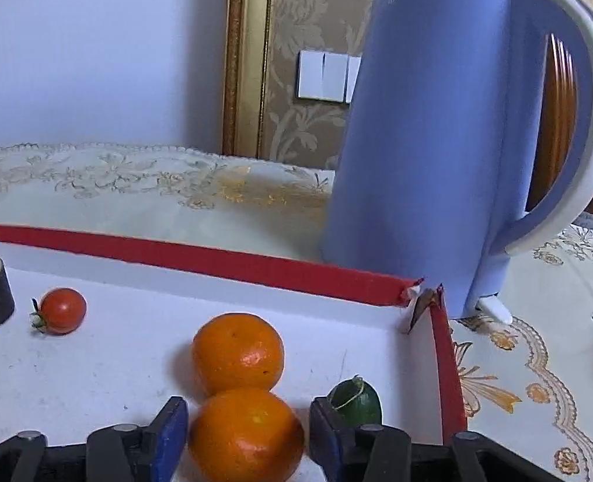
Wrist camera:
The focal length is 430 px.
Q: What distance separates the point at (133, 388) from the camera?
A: It's roughly 195 mm from the lens.
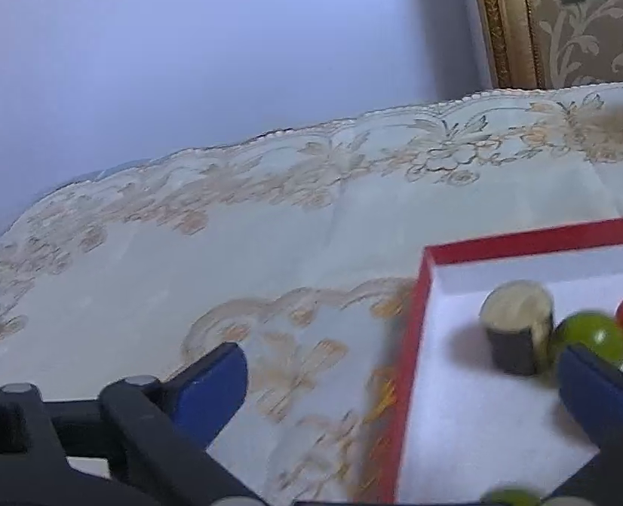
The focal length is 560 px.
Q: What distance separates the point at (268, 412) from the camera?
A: It's roughly 292 mm from the lens.
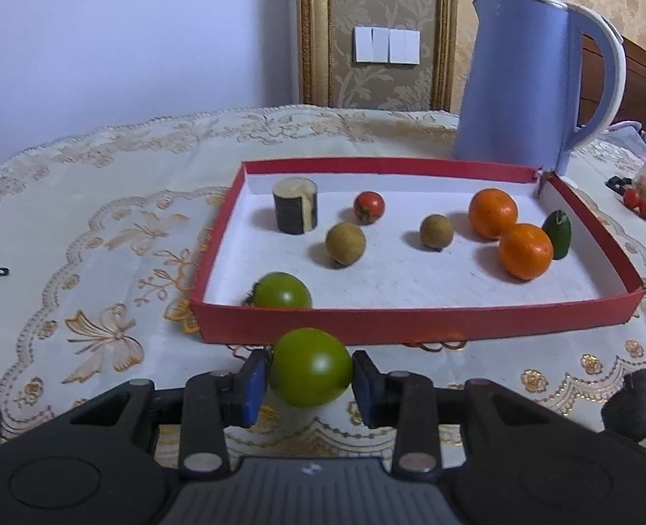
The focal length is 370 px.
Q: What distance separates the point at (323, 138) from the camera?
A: It's roughly 471 mm from the lens.
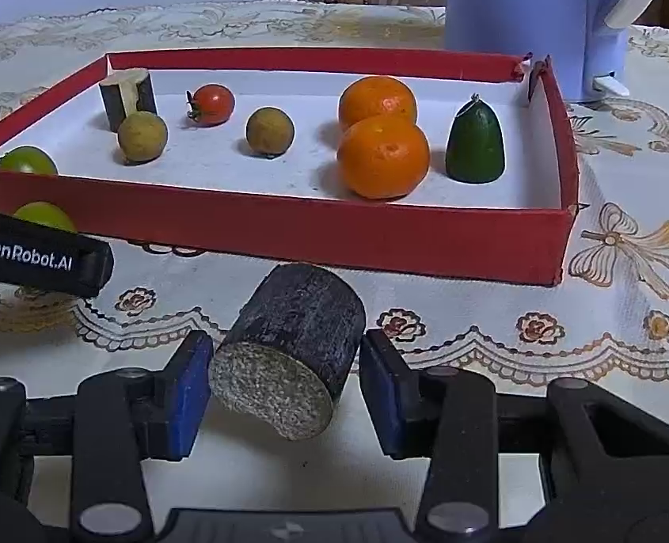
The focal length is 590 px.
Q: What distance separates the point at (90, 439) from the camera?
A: It's roughly 73 mm from the lens.
